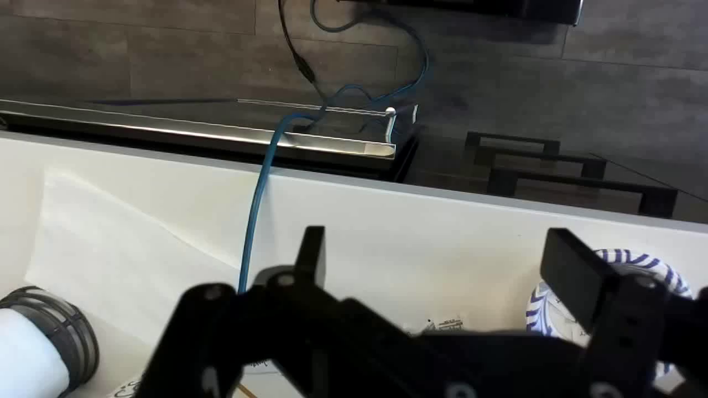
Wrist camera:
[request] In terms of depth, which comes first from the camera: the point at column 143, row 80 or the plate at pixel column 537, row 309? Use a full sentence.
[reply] Measured from the camera, the closer of the point at column 143, row 80 and the plate at pixel column 537, row 309 is the plate at pixel column 537, row 309.
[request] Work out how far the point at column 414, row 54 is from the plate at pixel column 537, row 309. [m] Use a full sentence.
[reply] The distance from the point at column 414, row 54 to the plate at pixel column 537, row 309 is 0.96 meters.
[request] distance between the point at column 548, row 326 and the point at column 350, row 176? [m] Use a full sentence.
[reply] In the real scene, the point at column 548, row 326 and the point at column 350, row 176 are separated by 0.28 meters, point to point.
